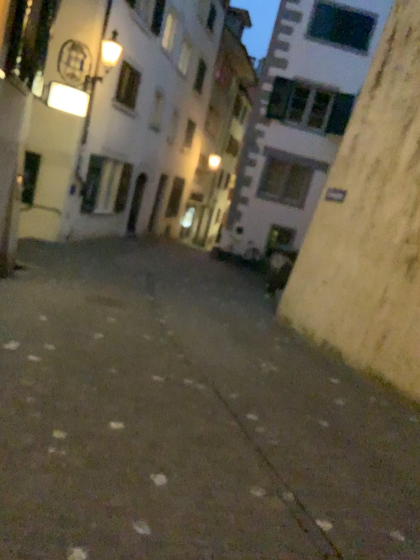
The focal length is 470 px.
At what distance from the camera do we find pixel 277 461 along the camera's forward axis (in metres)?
3.22

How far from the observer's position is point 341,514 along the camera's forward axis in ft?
8.94

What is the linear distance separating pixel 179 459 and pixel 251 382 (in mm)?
2168

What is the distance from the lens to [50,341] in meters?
4.60

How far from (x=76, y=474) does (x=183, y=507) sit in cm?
58

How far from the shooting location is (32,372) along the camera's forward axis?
12.1ft

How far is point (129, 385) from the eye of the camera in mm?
4020

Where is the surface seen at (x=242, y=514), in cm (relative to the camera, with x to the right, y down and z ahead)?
(18, 126, 248)

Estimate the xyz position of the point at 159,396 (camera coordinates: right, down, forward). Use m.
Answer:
(-0.41, 1.02, 3.95)

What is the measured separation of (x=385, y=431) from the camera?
4.28m

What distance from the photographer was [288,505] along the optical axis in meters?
2.69

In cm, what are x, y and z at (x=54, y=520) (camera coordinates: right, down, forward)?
(-67, 107, 205)

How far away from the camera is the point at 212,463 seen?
2957 millimetres

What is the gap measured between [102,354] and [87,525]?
8.76ft

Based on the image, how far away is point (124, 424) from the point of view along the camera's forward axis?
320 cm
